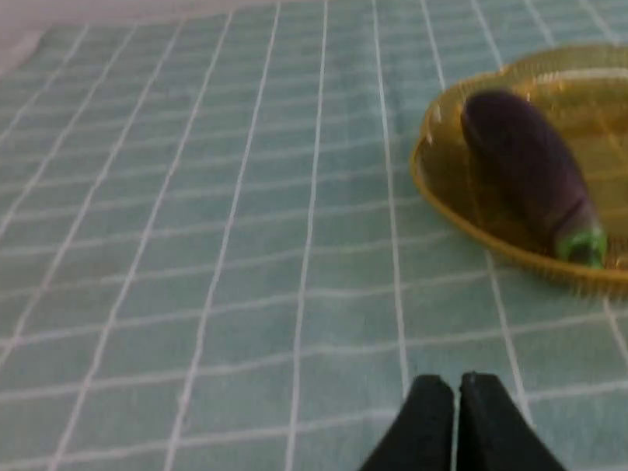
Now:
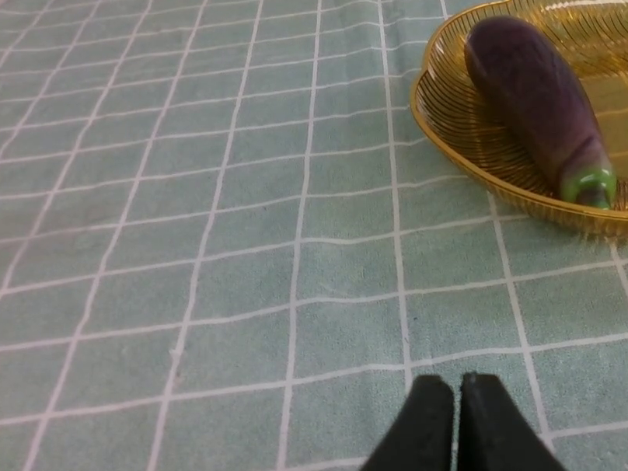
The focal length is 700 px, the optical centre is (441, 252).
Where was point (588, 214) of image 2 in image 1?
[580, 273]
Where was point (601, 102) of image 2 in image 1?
[590, 164]
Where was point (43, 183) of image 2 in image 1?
[54, 237]
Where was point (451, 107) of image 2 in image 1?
[448, 169]
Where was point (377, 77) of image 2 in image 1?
[377, 139]
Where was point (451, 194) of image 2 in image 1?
[449, 251]
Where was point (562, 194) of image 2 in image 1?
[555, 251]
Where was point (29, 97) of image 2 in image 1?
[40, 156]
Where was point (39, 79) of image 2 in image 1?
[51, 139]
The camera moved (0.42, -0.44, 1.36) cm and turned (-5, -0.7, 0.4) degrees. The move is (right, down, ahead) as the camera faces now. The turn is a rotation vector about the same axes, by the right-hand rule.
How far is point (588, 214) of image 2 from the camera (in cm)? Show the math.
Match in image 1: (580, 273)
Lens distortion: small
Without the rotation = (580, 273) rotated by (5, 0.7, -0.4) degrees = (589, 211)
Shift in y = 211 − 214 = -3 px, too small to triangulate
Estimated depth ≈ 28.3 cm
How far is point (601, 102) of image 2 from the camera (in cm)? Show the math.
Match in image 1: (590, 164)
Lens distortion: small
Without the rotation = (590, 164) rotated by (5, 0.7, -0.4) degrees = (600, 100)
Shift in y = 100 − 102 = -2 px, too small to triangulate
Estimated depth ≈ 40.2 cm
